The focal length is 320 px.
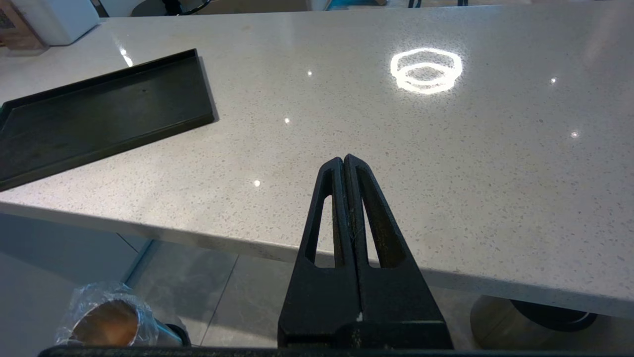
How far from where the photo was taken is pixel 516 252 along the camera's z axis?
0.305 m

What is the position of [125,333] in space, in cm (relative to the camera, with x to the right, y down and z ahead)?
(-59.2, 46.7, 95.7)

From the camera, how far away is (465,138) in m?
0.409

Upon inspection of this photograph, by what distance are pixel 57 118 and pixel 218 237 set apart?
0.422 m

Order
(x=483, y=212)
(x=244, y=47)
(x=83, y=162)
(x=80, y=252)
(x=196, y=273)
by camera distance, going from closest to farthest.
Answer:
(x=483, y=212) < (x=83, y=162) < (x=244, y=47) < (x=80, y=252) < (x=196, y=273)

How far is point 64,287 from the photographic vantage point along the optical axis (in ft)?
3.059

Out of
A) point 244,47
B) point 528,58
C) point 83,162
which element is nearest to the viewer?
point 83,162

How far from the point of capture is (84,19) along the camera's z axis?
0.767m

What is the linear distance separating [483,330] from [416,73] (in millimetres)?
811

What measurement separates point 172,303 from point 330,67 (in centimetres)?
102.9

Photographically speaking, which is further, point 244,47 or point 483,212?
point 244,47

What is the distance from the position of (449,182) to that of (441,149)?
53mm

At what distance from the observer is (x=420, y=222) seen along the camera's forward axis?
33.8 centimetres

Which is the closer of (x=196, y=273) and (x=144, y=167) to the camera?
(x=144, y=167)

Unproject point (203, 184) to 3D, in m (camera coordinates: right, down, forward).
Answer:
(-0.148, 0.005, 0.405)

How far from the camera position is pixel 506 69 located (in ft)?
1.615

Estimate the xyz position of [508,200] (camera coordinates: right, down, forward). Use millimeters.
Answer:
(206, 22, 344)

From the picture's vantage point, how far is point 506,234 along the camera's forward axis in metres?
0.319

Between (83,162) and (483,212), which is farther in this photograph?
(83,162)

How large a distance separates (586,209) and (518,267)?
108 mm

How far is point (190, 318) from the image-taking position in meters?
1.100

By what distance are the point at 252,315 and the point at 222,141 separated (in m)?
0.817

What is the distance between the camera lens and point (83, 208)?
1.309 ft
